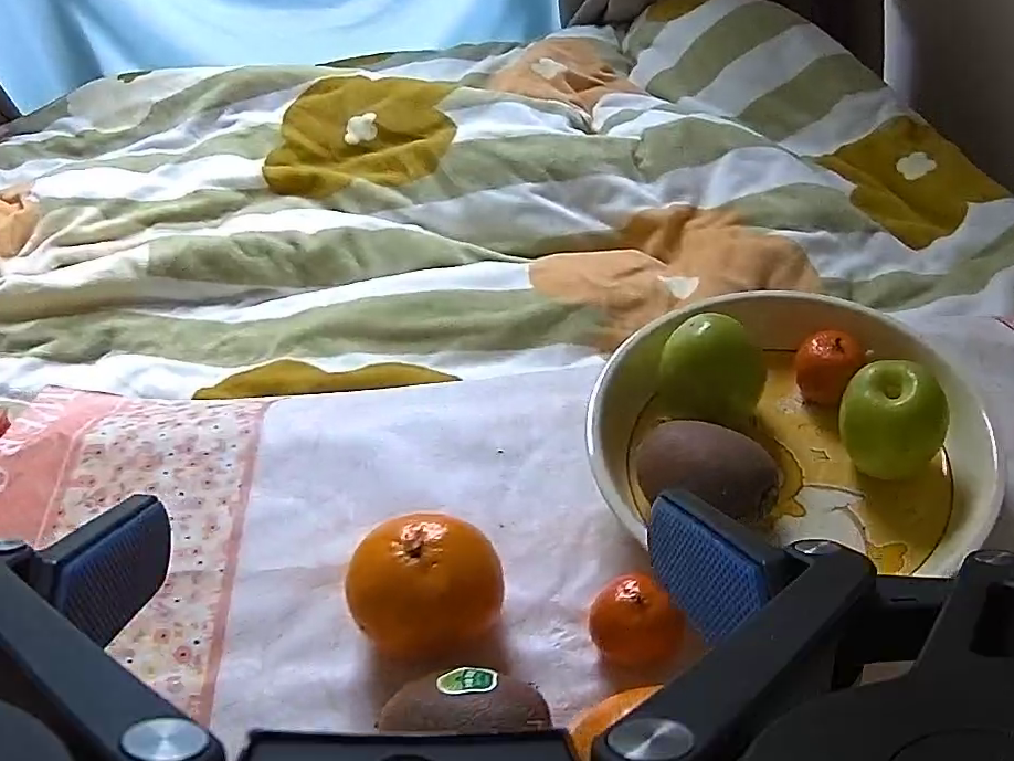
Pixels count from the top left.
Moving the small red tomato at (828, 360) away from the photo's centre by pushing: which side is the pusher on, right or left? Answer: left
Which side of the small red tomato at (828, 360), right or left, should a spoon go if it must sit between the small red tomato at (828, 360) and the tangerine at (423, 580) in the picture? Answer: left
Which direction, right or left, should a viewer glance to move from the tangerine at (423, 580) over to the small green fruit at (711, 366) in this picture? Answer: right
